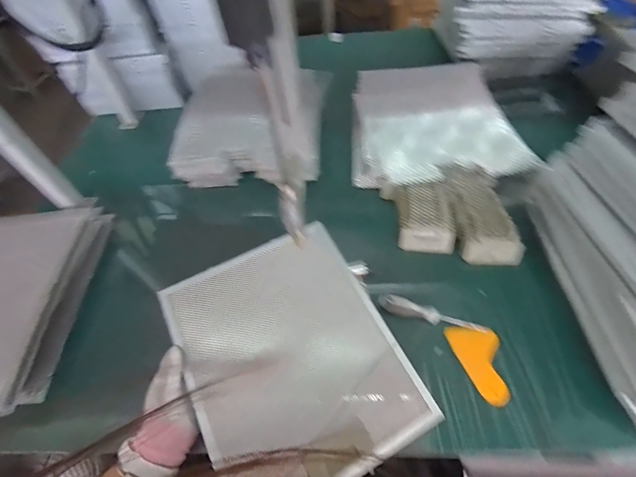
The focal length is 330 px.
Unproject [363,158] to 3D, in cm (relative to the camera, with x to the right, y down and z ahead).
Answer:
(9.2, -16.2, 66.4)

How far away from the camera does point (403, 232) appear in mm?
585

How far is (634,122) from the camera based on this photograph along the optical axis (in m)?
0.36

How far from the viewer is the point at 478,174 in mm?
629

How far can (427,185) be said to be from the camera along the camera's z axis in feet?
1.98

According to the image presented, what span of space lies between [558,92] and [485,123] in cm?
47.4

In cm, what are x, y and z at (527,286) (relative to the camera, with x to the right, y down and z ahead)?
(41.2, 9.4, 64.1)

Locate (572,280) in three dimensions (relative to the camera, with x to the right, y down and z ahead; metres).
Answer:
(0.380, 0.063, 0.487)

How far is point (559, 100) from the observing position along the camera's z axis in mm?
916

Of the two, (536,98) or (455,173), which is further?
(536,98)

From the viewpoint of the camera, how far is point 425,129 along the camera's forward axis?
0.66 metres

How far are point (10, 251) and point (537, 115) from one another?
136.3 cm

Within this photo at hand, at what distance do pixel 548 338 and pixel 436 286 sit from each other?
12.60 inches

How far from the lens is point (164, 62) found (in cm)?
83.2

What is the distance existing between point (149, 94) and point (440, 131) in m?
0.75

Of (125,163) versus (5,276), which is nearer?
(5,276)

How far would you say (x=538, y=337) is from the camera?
611 millimetres

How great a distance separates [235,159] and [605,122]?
0.59 m

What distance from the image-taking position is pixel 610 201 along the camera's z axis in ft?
1.36

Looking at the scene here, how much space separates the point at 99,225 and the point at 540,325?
0.85 metres

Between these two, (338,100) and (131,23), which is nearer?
(131,23)

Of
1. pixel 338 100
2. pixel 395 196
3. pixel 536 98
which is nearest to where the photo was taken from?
pixel 395 196

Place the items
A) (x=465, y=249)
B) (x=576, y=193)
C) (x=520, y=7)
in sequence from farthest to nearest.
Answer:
(x=520, y=7) → (x=465, y=249) → (x=576, y=193)
